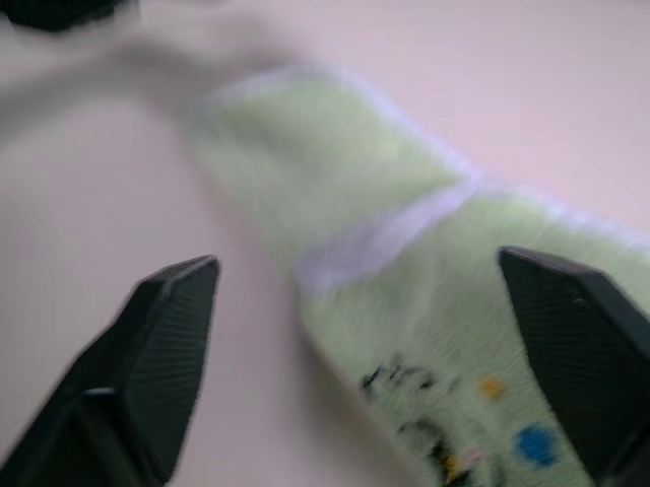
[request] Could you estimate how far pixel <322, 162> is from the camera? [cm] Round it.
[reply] 21 centimetres.
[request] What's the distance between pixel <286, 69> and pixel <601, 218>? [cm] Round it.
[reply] 20 centimetres.
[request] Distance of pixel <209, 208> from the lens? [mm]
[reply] 193 millimetres.
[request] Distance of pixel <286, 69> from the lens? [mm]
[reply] 266 millimetres.
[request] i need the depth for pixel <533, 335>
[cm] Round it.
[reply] 9 centimetres.
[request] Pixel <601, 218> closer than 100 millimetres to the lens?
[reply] No.
